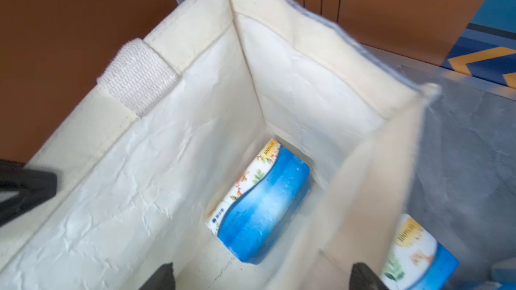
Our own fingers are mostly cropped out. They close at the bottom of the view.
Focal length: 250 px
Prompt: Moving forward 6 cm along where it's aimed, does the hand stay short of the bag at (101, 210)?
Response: yep

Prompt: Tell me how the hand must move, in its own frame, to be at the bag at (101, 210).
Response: left by 13 cm, then down by 5 cm, then forward by 8 cm

